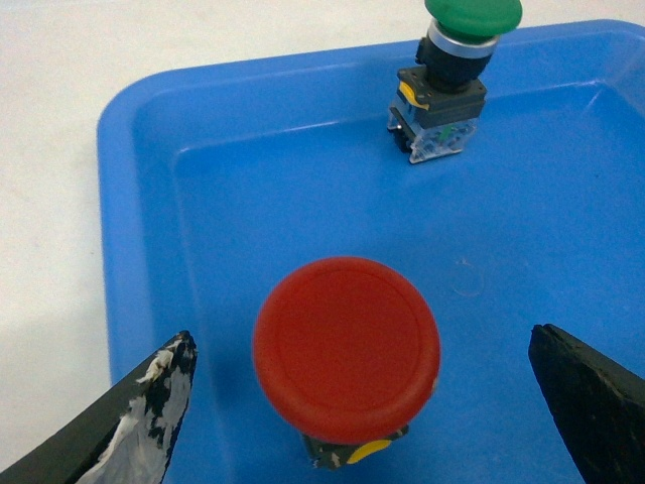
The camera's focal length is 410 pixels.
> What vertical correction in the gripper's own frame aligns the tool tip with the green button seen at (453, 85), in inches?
1.7 inches up
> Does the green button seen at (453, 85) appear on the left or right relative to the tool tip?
right
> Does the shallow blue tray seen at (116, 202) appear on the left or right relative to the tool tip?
left
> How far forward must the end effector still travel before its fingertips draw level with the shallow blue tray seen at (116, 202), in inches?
2.4 inches
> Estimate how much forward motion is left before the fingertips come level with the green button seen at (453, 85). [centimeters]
11.5 centimeters
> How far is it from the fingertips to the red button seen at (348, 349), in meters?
0.022 meters
